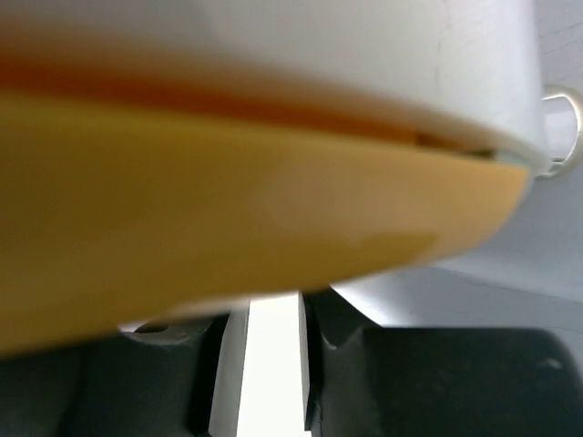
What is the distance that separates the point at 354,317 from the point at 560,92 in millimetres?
87

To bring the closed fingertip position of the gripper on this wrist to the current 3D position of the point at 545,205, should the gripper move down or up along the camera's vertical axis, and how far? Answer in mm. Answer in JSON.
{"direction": "up", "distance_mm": 22}

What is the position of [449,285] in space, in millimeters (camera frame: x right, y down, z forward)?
(63, 24, 141)

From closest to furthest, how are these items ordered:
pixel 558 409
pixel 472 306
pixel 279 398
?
pixel 558 409
pixel 472 306
pixel 279 398

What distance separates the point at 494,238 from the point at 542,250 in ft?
0.05

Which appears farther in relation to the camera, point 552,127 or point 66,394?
point 552,127

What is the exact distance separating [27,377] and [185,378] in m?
0.02

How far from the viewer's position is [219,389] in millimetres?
75

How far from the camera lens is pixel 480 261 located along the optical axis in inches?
5.08

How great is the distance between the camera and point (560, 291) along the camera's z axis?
10.8cm

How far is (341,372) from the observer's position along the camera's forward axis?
1.87 inches

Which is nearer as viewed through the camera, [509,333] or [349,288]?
[509,333]

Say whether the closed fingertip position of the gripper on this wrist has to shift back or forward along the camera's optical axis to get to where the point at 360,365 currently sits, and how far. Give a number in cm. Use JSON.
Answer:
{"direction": "back", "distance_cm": 11.0}

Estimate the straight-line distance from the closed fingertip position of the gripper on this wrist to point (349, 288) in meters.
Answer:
0.06

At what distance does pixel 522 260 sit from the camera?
11.6 centimetres

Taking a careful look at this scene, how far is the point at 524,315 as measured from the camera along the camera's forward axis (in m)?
0.12

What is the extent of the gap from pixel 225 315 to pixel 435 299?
9.8 centimetres

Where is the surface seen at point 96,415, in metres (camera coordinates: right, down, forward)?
(-0.019, 0.019, 0.034)

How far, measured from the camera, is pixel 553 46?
104 mm

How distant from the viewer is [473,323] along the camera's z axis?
5.26 inches

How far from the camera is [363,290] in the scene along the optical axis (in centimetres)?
18.6

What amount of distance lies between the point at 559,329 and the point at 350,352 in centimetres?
10.3

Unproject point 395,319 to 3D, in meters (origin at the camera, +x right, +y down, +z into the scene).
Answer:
(0.049, 0.045, 0.168)

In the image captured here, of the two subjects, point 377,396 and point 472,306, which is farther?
point 472,306

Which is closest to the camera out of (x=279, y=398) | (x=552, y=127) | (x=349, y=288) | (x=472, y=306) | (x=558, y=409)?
(x=558, y=409)

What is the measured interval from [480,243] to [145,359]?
4.61 inches

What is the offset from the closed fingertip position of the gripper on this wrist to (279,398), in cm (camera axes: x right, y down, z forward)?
(-0.4, 12.4, 13.7)
